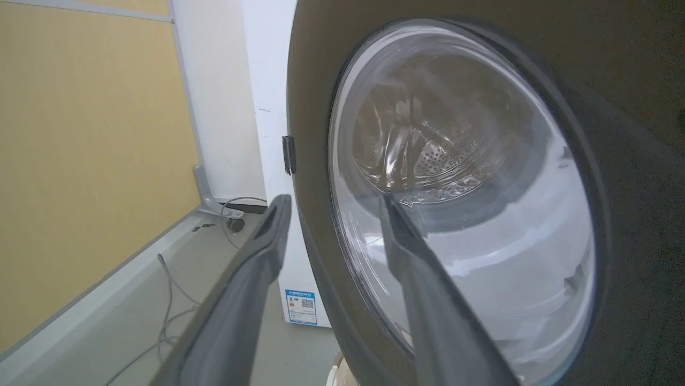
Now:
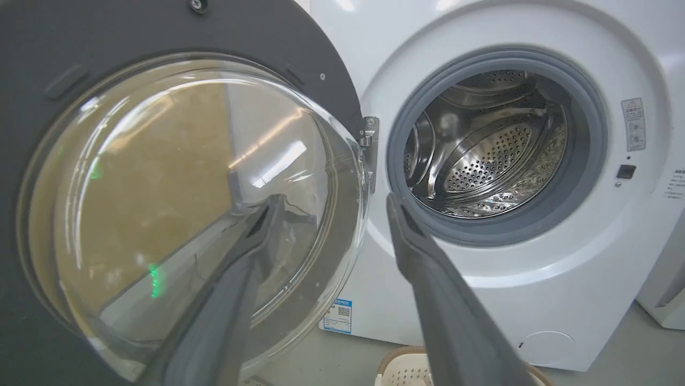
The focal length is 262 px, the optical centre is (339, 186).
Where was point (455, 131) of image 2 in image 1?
[416, 115]
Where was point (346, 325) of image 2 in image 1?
[311, 317]
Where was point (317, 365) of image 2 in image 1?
[283, 359]
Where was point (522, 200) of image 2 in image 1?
[476, 184]
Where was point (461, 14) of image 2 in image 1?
out of view
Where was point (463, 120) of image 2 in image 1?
[426, 106]
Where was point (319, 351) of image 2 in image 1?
[287, 345]
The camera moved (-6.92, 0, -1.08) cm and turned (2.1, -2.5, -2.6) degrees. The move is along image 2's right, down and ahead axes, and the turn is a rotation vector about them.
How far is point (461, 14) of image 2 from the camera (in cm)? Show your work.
Same point in image 1: out of view, so can't triangulate
Depth ≈ 35.9 cm
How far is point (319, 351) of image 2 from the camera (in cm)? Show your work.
Same point in image 1: (287, 345)
Lens distortion: small
With the camera's turn undone = (287, 345) rotated by (-2.1, 2.5, 2.6) degrees = (290, 355)
Parallax in x = 290 − 319 = -29 px
Pixels from centre = 290 − 339 = -49 px
Depth = (focal length × move right − pixels from centre × move ahead) ÷ parallax = (262 × (-6.92) − (-49) × (-1.08)) ÷ (-29) = (-1813.04 − 52.92) ÷ (-29) = -1865.96 ÷ (-29) = 64.3 cm
